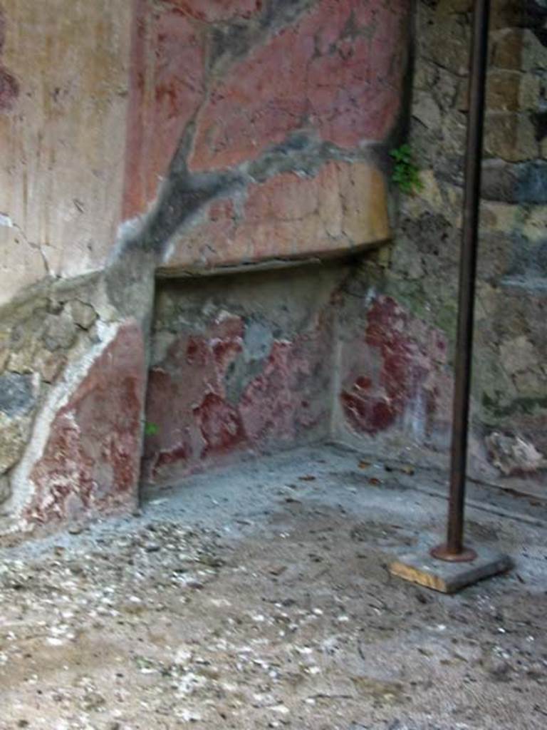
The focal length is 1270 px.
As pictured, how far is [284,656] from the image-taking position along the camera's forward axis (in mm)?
2369

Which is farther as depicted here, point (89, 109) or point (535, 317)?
point (535, 317)

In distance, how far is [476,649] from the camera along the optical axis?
8.03ft

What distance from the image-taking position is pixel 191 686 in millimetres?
2230

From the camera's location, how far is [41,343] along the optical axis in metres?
2.78

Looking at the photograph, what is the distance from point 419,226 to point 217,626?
57.0 inches

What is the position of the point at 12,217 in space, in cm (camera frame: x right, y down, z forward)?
(-55, -31, 270)

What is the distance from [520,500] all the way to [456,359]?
2.34ft

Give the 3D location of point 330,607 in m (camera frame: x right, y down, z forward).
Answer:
(0.12, 0.50, 2.60)

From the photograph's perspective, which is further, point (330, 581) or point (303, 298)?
point (303, 298)

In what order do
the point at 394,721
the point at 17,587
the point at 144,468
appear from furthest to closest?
the point at 144,468 → the point at 17,587 → the point at 394,721

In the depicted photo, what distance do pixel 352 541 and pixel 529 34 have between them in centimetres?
138

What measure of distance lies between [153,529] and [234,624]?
0.53m

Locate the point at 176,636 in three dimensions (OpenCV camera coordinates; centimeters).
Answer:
(-19, 52, 243)

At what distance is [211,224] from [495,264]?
80 cm

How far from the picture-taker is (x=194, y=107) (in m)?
2.97

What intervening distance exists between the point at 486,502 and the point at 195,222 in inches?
41.3

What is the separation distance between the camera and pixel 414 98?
349 cm

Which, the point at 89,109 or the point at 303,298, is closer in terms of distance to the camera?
the point at 89,109

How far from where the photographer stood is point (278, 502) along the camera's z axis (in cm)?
324

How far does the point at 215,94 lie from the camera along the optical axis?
3.02 m

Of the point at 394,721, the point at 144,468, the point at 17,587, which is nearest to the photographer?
the point at 394,721

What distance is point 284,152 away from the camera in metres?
3.21
